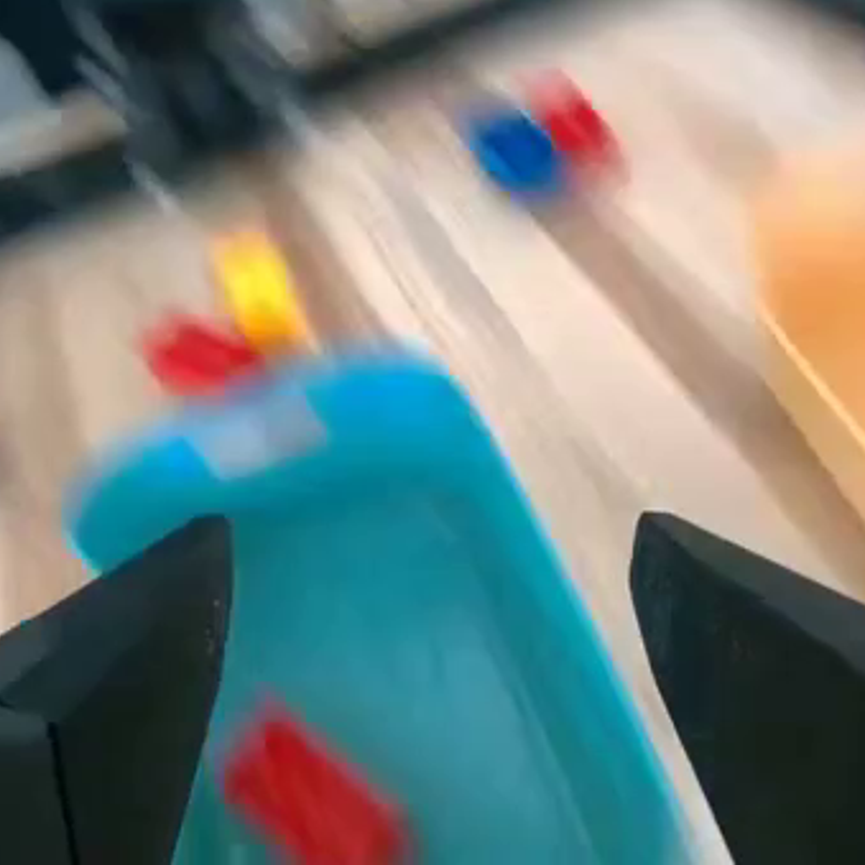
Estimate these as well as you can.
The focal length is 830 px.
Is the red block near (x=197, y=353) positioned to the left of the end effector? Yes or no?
yes
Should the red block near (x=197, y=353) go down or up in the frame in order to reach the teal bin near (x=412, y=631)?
down
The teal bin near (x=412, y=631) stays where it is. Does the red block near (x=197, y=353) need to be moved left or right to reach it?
right
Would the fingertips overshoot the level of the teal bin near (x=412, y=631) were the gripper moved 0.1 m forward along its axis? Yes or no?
no
